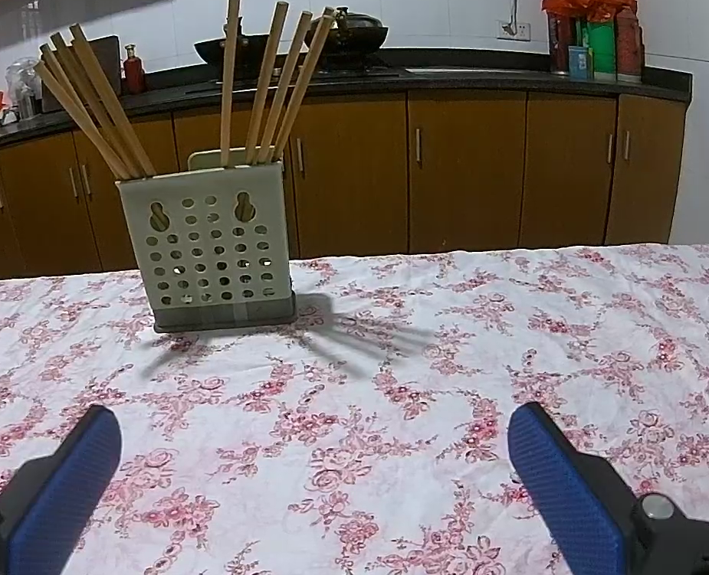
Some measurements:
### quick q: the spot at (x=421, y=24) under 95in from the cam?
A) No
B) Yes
B

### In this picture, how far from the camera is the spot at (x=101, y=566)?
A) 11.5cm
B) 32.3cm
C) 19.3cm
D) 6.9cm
C

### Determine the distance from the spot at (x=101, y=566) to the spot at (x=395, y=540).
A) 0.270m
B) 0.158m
B

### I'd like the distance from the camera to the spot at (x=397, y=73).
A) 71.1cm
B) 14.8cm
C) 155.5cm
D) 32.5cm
C

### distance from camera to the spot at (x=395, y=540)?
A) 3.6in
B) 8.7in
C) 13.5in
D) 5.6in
B

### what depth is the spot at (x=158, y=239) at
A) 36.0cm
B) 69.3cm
A

